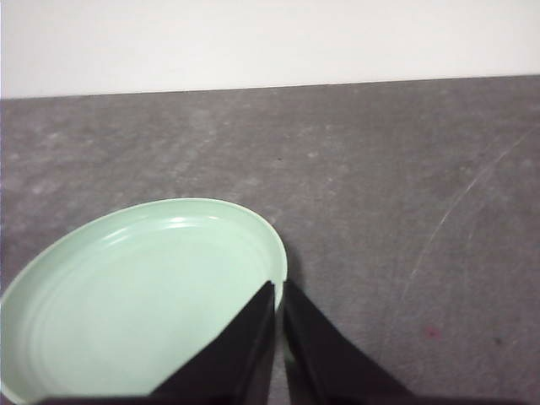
How much reach is still needed along the approach axis to get level with the plate located at 143,295 (millimetres)? Answer: 138
Need to know: does aligning with the plate located at 143,295 require a leftward move of the jaws? Answer yes or no. Answer: Yes.
